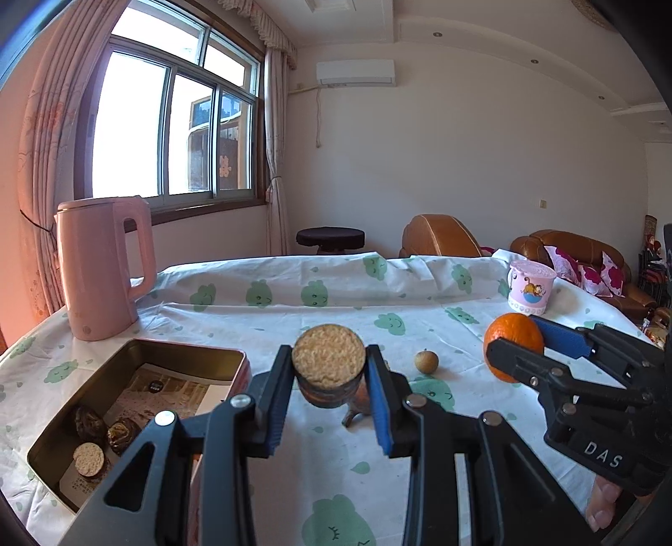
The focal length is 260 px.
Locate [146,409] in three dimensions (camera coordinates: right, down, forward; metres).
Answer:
(-0.178, 0.120, 0.183)

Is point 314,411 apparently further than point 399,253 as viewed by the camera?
No

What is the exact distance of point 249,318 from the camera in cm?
35.9

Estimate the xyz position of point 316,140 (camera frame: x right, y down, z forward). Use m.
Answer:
(-0.120, -1.498, 2.314)

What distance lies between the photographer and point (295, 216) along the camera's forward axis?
8.534ft

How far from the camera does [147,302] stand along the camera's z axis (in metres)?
0.39

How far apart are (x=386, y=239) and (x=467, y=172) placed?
3.680ft

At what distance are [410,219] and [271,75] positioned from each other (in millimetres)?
1964

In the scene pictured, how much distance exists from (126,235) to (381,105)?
2.45 metres

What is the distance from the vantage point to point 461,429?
6.7 cm

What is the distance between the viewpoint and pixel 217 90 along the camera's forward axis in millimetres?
1367

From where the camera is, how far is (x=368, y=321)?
1.227 ft

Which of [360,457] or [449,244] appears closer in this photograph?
[360,457]

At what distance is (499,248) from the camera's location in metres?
2.27

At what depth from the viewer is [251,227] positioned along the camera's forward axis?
211.5cm

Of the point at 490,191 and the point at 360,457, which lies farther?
the point at 490,191

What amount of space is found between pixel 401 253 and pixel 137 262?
81.45 inches
